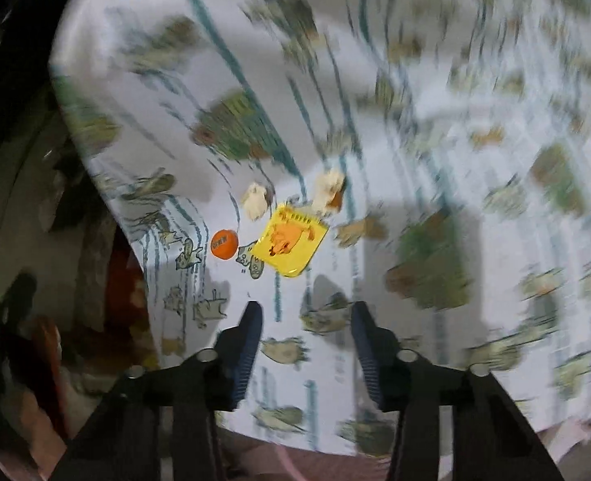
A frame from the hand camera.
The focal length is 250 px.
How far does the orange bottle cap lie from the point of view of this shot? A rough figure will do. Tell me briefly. From the lens, the orange bottle cap is about 25 cm away.
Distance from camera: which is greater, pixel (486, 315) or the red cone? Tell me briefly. This photo doesn't show any red cone.
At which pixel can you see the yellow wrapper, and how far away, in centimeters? (290, 241), 23 cm
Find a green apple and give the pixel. I can't find the green apple in this picture.
